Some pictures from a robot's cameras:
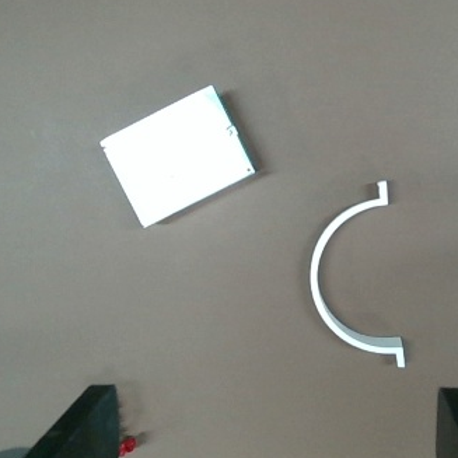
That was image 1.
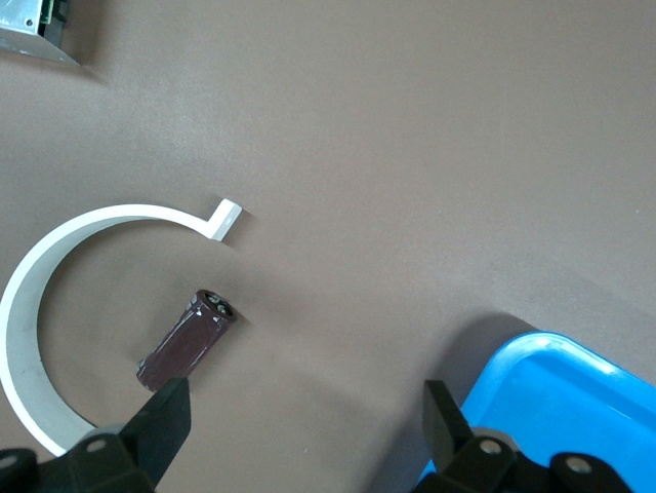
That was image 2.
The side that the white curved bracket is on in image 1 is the right.
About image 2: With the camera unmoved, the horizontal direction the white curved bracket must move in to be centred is right.
